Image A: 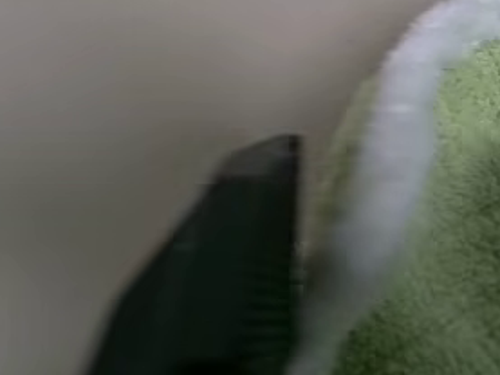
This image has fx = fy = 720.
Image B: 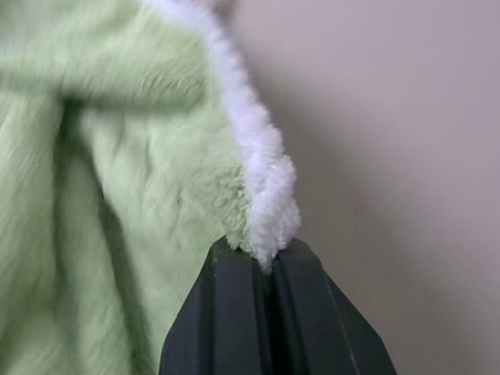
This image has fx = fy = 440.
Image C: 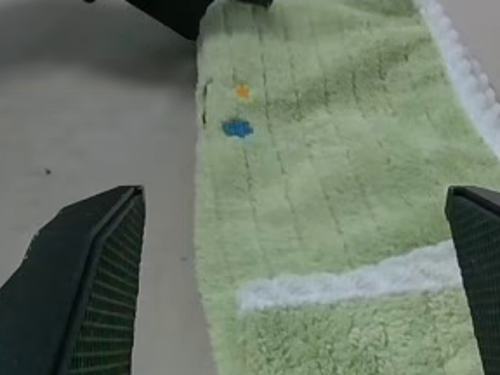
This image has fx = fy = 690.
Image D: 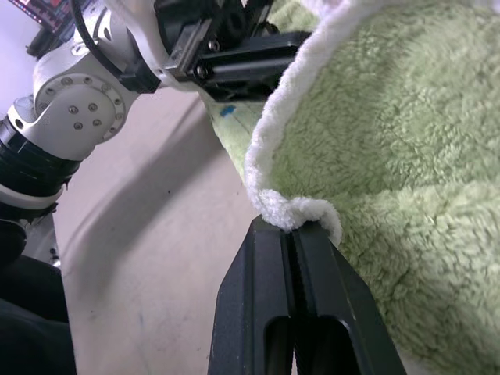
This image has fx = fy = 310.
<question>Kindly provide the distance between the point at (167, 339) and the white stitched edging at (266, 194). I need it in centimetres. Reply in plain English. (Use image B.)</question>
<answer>Looks like 3.3 cm.</answer>
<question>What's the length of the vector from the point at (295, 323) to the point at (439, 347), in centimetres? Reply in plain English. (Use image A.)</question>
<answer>I get 2.3 cm.</answer>
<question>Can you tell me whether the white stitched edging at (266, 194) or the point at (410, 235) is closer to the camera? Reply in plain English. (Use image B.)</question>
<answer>Pretty sure it's the white stitched edging at (266, 194).</answer>
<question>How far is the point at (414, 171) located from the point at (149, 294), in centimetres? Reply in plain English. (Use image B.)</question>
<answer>It comes to 10.6 cm.</answer>
